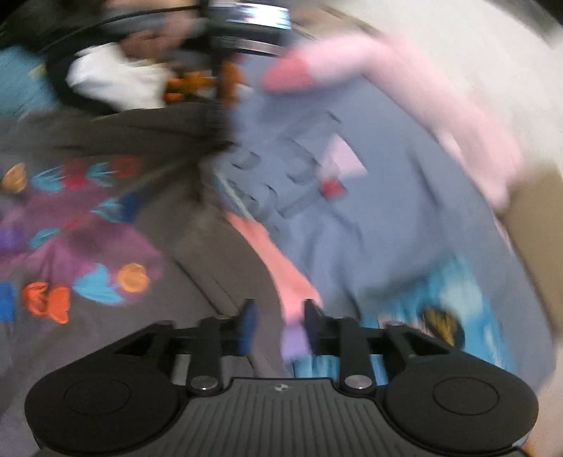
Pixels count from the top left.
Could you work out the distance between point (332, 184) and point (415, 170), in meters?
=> About 0.176 m.
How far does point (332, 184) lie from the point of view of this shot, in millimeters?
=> Approximately 518 mm.
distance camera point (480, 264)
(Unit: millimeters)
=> 397 mm.
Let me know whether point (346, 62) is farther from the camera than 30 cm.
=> yes
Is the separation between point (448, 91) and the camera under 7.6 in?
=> no
